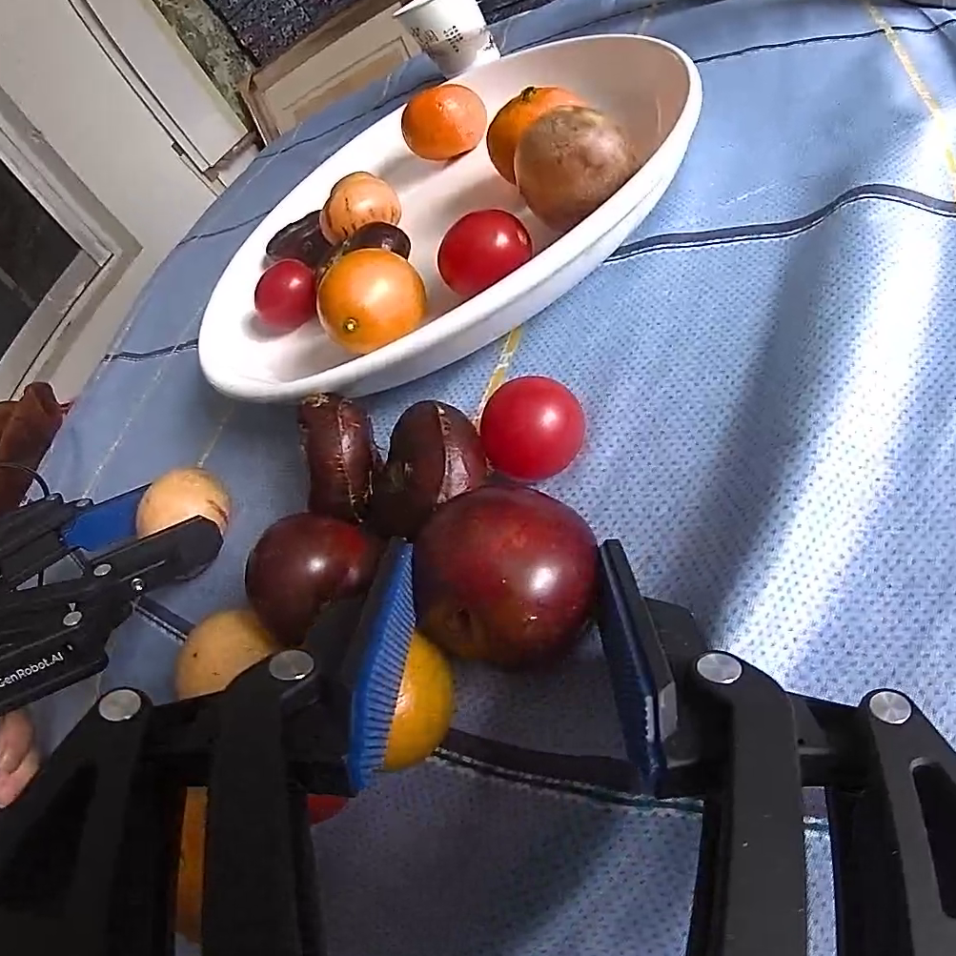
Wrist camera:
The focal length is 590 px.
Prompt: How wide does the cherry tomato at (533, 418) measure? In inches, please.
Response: 1.0 in.

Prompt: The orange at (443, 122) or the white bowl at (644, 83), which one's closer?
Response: The white bowl.

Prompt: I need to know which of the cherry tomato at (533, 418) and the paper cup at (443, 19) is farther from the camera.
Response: The paper cup.

